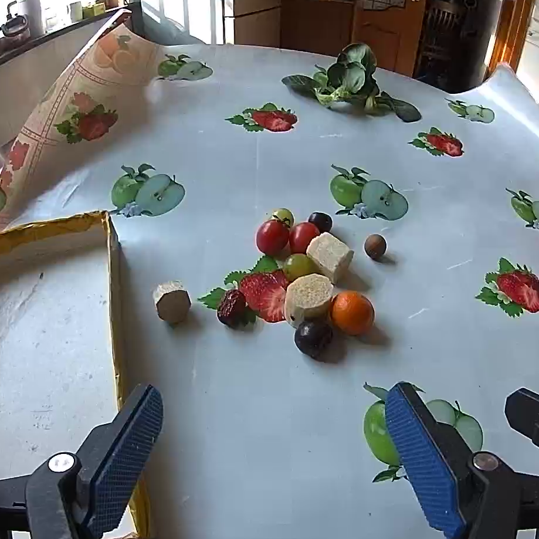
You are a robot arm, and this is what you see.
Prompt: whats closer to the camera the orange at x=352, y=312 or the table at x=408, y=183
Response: the orange

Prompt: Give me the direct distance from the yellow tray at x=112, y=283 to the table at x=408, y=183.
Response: about 35.0 centimetres

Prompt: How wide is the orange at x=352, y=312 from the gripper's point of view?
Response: about 3.6 centimetres

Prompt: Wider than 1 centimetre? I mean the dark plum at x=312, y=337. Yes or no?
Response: yes

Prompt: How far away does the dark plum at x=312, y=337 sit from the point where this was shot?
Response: about 26.4 centimetres

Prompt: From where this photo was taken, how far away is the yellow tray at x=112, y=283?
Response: about 27.2 centimetres

